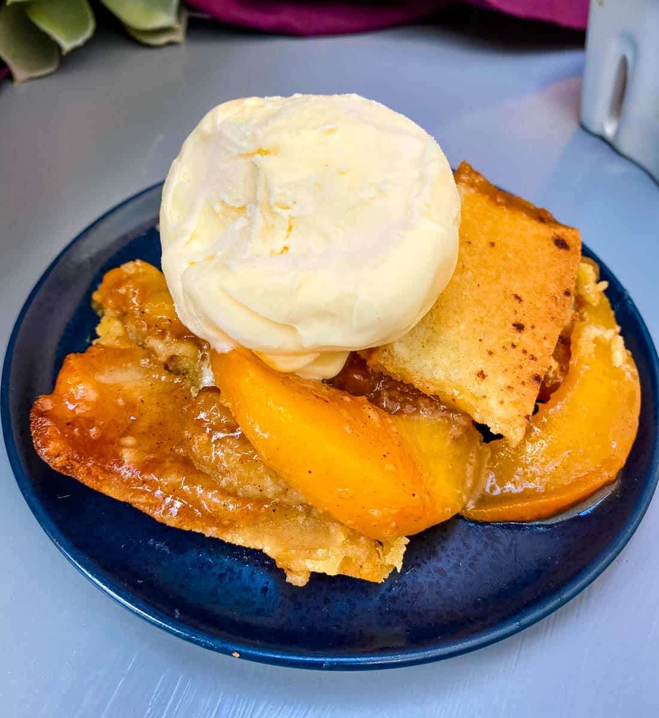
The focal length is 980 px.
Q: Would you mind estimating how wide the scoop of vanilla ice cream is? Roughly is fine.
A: 63mm.
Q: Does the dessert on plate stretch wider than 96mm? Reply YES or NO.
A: YES.
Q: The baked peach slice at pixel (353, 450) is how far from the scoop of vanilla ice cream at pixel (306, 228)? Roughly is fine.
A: 48mm.
